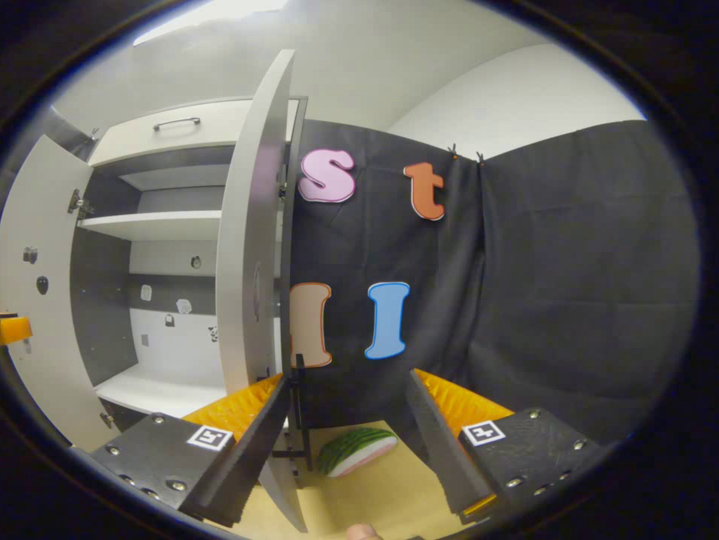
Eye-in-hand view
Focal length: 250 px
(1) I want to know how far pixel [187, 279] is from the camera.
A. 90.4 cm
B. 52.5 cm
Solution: B. 52.5 cm
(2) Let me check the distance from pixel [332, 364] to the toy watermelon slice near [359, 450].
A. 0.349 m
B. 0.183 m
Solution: A. 0.349 m
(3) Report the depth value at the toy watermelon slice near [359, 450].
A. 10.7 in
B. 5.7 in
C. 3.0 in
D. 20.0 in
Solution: D. 20.0 in
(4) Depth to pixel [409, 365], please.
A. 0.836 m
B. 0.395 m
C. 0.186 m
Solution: A. 0.836 m
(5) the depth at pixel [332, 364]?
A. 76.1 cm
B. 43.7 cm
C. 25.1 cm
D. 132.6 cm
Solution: A. 76.1 cm
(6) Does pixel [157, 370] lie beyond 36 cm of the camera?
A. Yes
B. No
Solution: A. Yes
